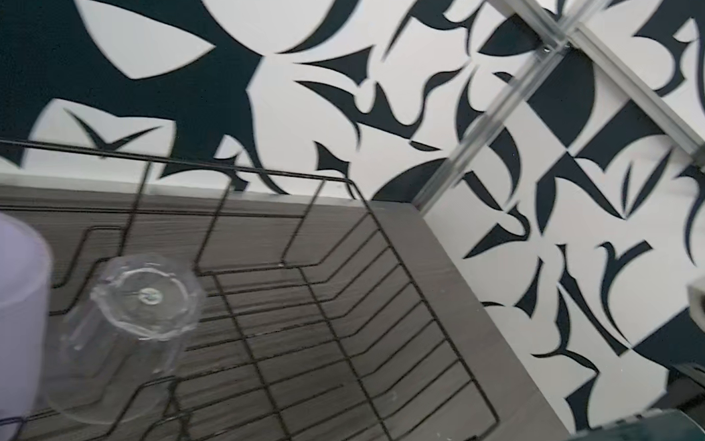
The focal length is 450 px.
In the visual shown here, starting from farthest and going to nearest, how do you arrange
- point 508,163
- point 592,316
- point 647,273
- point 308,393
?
point 508,163
point 592,316
point 647,273
point 308,393

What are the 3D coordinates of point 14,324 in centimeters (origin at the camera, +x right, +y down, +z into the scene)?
(-15.7, 4.7, 25.6)

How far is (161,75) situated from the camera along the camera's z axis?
0.523 meters

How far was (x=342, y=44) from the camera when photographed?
601 millimetres

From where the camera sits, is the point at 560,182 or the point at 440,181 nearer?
the point at 560,182

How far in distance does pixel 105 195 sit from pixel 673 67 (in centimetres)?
81.9

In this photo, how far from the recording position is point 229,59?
546mm

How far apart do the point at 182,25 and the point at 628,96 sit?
67.5 centimetres

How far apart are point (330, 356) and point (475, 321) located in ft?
1.101

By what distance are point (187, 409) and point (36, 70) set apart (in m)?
0.310

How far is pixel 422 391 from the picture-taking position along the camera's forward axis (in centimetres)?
53.8

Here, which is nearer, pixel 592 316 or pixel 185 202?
pixel 185 202

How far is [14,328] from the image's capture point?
257mm

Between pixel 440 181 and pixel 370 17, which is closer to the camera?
pixel 370 17

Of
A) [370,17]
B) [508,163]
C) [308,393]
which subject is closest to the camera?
[308,393]

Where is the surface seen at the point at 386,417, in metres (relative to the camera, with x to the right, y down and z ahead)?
(0.044, 0.215, 0.519)

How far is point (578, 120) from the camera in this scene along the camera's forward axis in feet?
2.515

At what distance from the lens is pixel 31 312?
26.3 cm

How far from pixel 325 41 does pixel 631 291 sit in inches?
24.22

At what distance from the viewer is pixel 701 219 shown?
622mm

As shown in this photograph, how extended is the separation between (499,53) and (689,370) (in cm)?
61.5

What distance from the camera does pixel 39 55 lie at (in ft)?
1.515

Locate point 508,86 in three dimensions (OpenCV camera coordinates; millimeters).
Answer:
(309, -245, 839)
